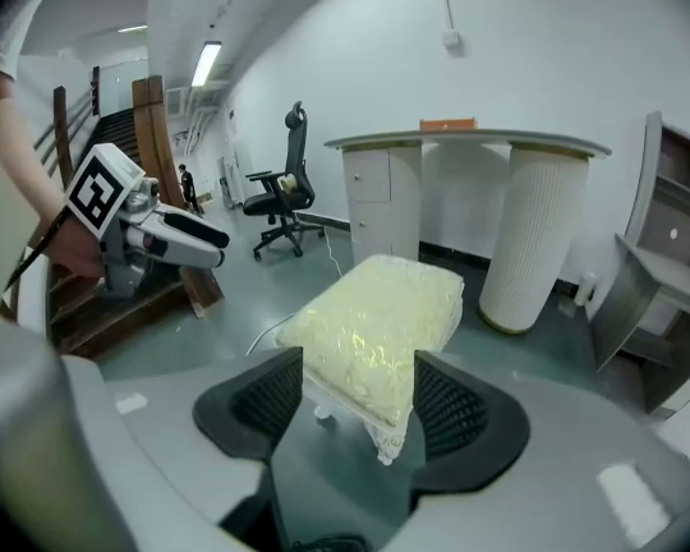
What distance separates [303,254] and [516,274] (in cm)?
141.0

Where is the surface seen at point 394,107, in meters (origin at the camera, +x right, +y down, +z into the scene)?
(0.305, -1.076, 0.947)

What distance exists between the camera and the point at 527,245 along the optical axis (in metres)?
0.48

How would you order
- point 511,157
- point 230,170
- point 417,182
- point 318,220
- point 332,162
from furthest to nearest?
point 230,170 > point 318,220 > point 332,162 > point 417,182 > point 511,157

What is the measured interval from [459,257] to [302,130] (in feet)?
4.80

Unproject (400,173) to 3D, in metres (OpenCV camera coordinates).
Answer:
(0.235, -0.438, 0.732)

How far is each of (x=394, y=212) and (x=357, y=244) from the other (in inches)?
11.17

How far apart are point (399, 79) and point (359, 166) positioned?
0.78 metres

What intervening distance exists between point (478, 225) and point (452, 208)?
18.6cm

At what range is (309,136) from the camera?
1586 mm

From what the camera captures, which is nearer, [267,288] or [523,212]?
[523,212]

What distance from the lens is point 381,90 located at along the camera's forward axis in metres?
0.92

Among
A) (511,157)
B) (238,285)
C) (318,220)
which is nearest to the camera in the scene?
(511,157)

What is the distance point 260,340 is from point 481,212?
1362 mm

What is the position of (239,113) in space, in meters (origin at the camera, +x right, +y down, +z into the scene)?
(-1.809, -2.640, 2.343)

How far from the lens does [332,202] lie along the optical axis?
183.2cm

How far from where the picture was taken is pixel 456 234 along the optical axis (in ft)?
3.61

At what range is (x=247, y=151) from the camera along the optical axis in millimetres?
2697

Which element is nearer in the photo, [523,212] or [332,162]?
[523,212]

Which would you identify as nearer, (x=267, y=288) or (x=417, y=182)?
(x=417, y=182)

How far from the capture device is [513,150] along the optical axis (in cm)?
42.8

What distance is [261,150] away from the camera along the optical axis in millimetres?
2351

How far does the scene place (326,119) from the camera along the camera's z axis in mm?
1353
